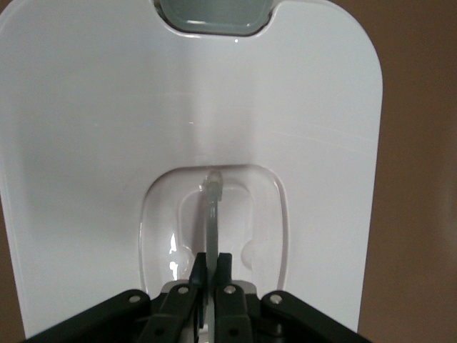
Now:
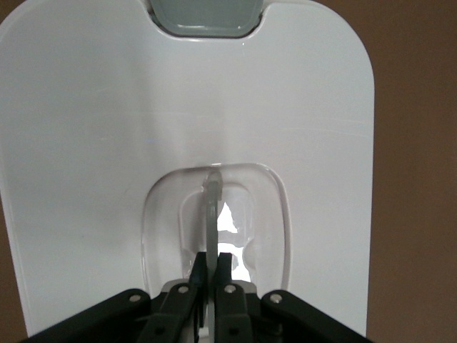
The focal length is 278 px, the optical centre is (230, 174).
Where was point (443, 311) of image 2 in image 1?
[411, 326]
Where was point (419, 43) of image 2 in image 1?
[411, 86]
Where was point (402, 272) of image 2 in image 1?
[375, 286]
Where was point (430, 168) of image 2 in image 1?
[412, 197]
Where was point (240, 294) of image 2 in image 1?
on the gripper
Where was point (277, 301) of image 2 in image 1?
on the gripper
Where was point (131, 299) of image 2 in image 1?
on the gripper
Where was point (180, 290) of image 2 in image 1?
on the gripper
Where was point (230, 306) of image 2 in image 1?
on the gripper
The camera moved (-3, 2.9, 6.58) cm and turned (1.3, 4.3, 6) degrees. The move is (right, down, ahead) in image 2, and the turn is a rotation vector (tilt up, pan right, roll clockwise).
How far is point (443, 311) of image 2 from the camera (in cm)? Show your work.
In image 1: (411, 326)
Lens distortion: small
Corrected for the turn = (411, 326) rotated by (-1.3, -4.3, -6) degrees = (399, 309)
Shift in x = 399 - 443 = -44 px
Pixels from centre = 399 - 230 = 169 px
Depth = (focal length · move right - pixels from centre · move ahead) / shift = (278 · (-3) - 169 · 6.58) / (-44) = (-834 - 1112.02) / (-44) = -1946.02 / (-44) = 44.2 cm
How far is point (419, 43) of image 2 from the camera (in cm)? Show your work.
In image 1: (411, 86)
Lens distortion: small
Corrected for the turn = (411, 86) rotated by (-1.3, -4.3, -6) degrees = (372, 80)
Shift in x = 372 - 419 = -47 px
Pixels from centre = 372 - 230 = 142 px
Depth = (focal length · move right - pixels from centre · move ahead) / shift = (278 · (-3) - 142 · 6.58) / (-47) = (-834 - 934.36) / (-47) = -1768.36 / (-47) = 37.6 cm
